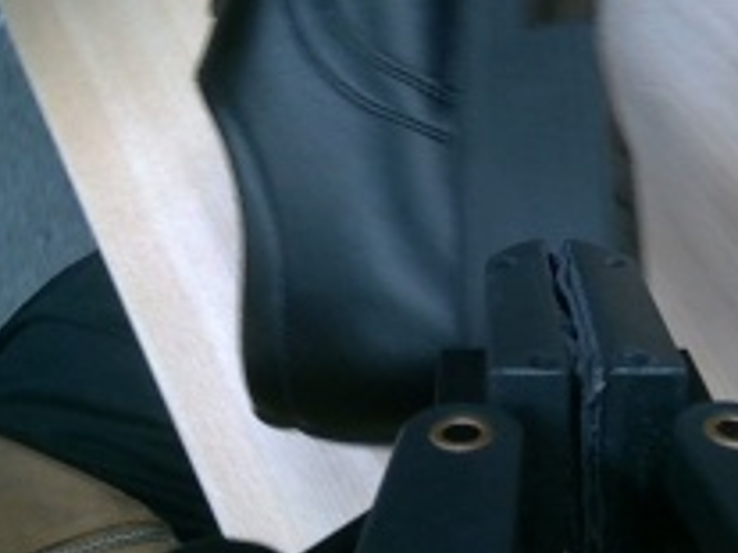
<question>I'd like the distance from the camera to point (155,312).</question>
<answer>10.8 inches.</answer>
<question>Is point (654,536) farther from the camera than point (158,151), or is it the other way around?</question>
<answer>Point (158,151), by depth.</answer>
<question>Can you tell how far point (664,230) is from the camera?</question>
<answer>About 8.6 inches.</answer>
<question>depth from camera for point (711,126)</question>
<answer>I'd say 8.7 inches.</answer>
<question>distance from camera to point (600,5)?</question>
<answer>Roughly 9.6 inches.</answer>
<question>How much distance separates the camera from point (251,465)?</question>
<answer>Around 9.7 inches.</answer>
